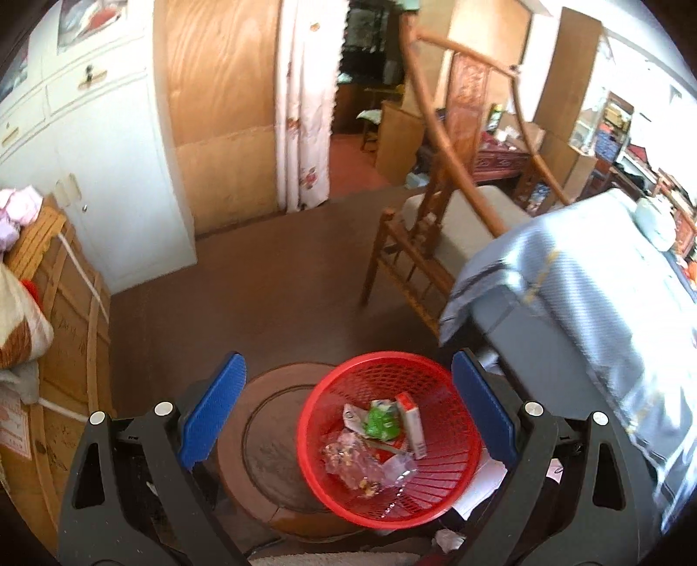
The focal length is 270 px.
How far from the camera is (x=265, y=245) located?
4.033 ft

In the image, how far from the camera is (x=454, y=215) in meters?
0.65

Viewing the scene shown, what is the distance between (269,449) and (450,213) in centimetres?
65.7

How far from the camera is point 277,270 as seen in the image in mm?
1132

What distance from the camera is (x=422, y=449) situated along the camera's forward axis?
30.7 cm

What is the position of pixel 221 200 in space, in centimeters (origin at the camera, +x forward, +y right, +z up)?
(129.7, -69.8, 42.6)

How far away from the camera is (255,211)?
1471mm

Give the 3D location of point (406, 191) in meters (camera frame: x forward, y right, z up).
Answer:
(1.780, 0.399, 0.613)

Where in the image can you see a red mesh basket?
[440, 479]

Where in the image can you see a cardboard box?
[65,331]

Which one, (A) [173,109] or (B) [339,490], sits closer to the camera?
(B) [339,490]

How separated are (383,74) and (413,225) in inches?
127.02

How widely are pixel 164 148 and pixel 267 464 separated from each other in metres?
0.96

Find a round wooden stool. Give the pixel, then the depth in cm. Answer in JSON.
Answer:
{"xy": [262, 444], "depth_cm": 35.2}

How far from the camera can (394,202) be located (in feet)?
5.41

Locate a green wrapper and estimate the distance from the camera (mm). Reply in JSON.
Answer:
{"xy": [381, 421], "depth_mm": 312}

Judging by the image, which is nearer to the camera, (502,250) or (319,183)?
(502,250)

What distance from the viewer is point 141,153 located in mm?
622

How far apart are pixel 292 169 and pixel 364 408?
1.34 metres

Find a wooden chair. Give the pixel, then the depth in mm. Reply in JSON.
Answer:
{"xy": [436, 235], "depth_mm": 590}

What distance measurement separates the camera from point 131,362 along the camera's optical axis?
0.72 meters

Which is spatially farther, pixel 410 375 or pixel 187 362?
pixel 187 362
